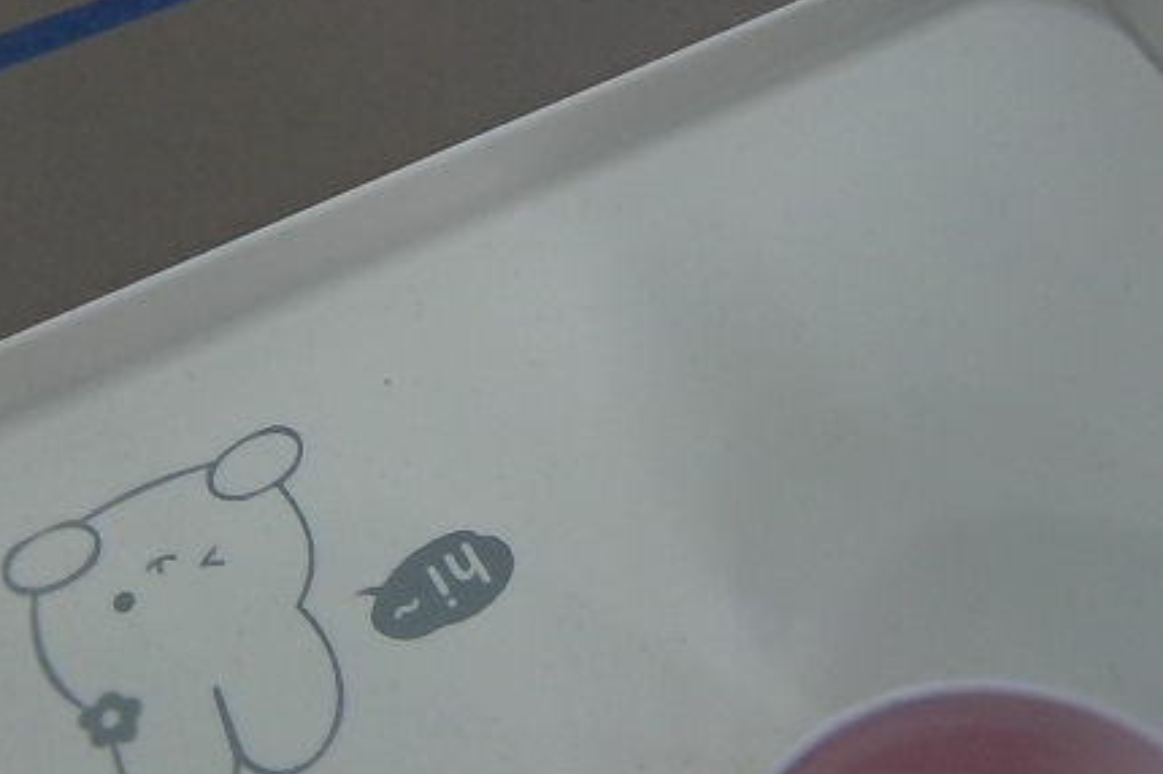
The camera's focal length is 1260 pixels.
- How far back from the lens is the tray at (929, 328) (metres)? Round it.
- 0.26 m
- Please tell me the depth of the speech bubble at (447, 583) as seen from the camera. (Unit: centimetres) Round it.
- 24 cm
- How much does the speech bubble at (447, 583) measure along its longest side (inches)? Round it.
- 1 in
